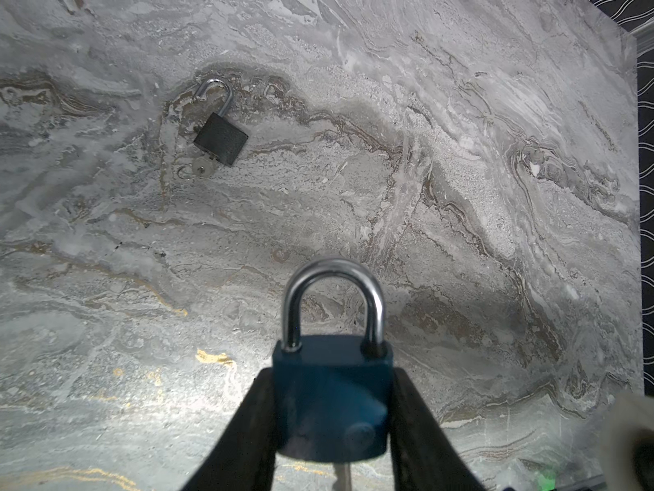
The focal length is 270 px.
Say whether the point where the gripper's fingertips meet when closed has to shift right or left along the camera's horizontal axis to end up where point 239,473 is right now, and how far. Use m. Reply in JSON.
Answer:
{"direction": "left", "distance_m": 0.019}

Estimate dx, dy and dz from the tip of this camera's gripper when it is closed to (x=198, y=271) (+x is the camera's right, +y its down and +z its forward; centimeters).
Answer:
(-10.3, -2.7, 12.4)

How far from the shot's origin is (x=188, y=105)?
0.218 m

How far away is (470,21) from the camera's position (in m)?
0.333

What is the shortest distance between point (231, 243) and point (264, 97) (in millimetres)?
123

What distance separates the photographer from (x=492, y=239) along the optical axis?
33.9 cm

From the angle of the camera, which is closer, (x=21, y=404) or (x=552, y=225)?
(x=21, y=404)

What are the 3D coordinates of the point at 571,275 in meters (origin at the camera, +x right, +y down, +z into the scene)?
(0.361, 0.040, 0.396)

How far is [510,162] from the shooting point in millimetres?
353

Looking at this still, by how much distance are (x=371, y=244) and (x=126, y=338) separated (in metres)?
0.212

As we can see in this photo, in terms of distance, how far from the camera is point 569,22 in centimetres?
41.4

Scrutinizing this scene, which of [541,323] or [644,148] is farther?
[644,148]

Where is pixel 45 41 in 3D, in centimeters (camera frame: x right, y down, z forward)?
(-19.4, -13.1, 18.7)

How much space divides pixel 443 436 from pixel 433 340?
261 millimetres

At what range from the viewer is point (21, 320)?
184mm

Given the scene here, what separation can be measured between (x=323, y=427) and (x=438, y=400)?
276mm

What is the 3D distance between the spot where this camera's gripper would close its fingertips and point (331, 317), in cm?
16.5

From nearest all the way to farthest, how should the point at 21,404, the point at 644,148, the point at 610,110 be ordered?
the point at 21,404
the point at 610,110
the point at 644,148

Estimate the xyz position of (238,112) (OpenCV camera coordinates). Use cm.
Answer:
(-7.6, -10.7, 23.2)

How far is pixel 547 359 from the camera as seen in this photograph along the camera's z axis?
0.371 metres

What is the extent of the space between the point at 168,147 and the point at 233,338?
0.491 feet

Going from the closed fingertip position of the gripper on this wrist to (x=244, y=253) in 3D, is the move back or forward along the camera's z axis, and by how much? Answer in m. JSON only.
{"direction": "forward", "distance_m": 0.136}

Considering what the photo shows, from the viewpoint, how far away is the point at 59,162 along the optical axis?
190mm

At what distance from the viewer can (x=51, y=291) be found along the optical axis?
18.9cm

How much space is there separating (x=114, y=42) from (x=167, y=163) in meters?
0.089

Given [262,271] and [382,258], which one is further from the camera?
[382,258]

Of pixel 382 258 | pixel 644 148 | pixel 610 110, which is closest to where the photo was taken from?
pixel 382 258
